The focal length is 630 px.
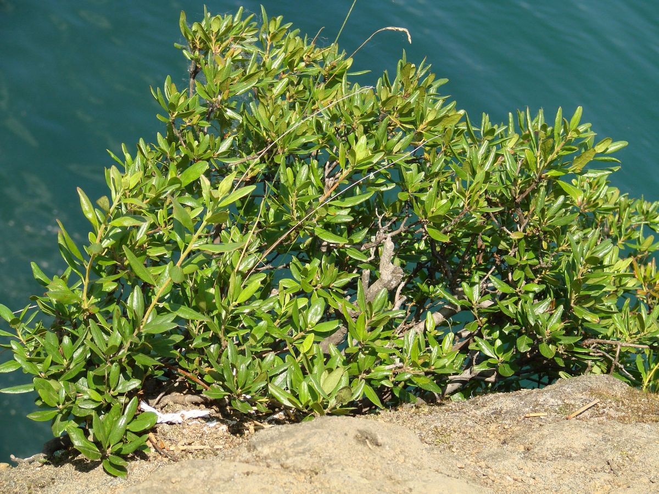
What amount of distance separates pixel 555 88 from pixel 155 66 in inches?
212

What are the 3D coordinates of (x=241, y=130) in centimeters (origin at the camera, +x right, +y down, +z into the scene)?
(-49, -64, 350)

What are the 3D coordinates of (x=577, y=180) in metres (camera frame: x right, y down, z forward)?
(1.53, -0.41, 3.92)

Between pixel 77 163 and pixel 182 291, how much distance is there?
13.0ft

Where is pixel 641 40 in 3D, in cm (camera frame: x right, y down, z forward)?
(513, -339, 1040)

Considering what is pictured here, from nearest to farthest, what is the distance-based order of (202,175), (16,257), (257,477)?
(257,477) → (202,175) → (16,257)

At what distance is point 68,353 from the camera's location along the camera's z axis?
2.57 m

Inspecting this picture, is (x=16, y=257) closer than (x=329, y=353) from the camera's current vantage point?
No

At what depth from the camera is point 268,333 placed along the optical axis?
2.83m

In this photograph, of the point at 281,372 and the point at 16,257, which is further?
the point at 16,257

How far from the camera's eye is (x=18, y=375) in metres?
4.82

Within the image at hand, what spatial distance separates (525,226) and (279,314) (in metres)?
1.44

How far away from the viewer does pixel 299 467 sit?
2201 millimetres

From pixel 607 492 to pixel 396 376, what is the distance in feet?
3.22

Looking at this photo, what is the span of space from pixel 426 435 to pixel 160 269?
135cm

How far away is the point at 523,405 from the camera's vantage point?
10.0 feet

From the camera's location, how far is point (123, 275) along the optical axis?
268 centimetres

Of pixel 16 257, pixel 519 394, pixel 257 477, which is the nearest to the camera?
pixel 257 477

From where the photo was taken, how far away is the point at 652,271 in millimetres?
4445

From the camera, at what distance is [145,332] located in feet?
8.00

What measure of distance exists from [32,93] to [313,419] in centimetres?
563

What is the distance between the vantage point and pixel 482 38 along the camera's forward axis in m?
9.59

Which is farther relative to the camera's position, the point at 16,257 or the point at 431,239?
the point at 16,257
